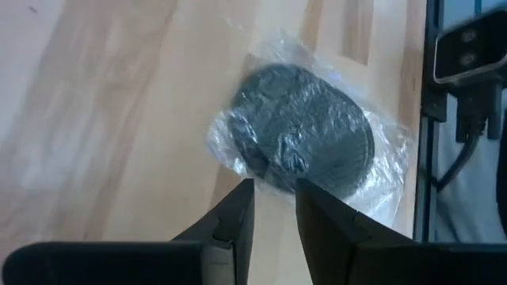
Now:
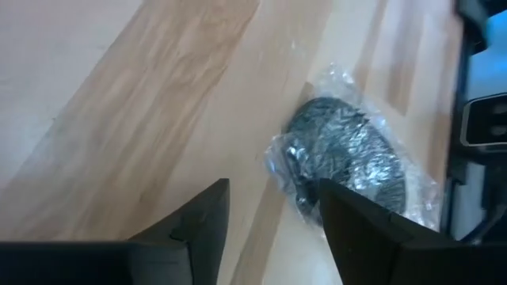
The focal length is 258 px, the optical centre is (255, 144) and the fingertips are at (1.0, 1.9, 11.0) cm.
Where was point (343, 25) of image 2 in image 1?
out of view
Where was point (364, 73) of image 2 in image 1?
[313, 31]
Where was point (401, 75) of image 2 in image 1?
[358, 23]
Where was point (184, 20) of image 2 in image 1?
[108, 20]
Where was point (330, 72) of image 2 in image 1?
[273, 39]
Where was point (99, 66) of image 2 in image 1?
[34, 84]
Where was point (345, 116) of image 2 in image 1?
[295, 81]
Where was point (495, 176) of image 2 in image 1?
[468, 107]
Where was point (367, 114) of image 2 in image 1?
[321, 73]
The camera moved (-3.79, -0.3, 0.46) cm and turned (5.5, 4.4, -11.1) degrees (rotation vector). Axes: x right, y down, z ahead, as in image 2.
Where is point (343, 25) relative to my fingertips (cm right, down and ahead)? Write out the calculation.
Match in image 1: out of view, so can't triangulate
Depth ≈ 17.8 cm
Right of the camera ≈ 6.2 cm
Down from the camera ≈ -8.3 cm
From the fingertips = (right, down, depth) - fingertips = (6.2, -8.3, 17.8) - (1.0, 1.9, 11.0) = (5.2, -10.2, 6.8) cm
Would the fingertips close on that exact spot? no
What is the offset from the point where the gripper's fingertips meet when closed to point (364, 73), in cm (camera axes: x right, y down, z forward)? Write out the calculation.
Match in image 1: (313, 31)
Lens distortion: small
With the camera's turn undone = (313, 31) rotated by (-5.5, -4.4, 11.1) degrees = (308, 71)
Shift in x = 308 - 364 = -56 px
Pixels from centre = 308 - 255 = 53 px
Depth = (focal length × move right - pixels from centre × move ahead) / shift = (258 × (-3.79) - 53 × 0.46) / (-56) = (-977.82 - 24.38) / (-56) = -1002.2 / (-56) = 17.9 cm
Right of the camera ≈ 7.7 cm
Down from the camera ≈ -5.0 cm
From the fingertips = (right, down, depth) - fingertips = (7.7, -5.0, 17.9) - (1.0, 1.9, 11.0) = (6.7, -6.9, 6.9) cm
Would the fingertips close on that exact spot? no
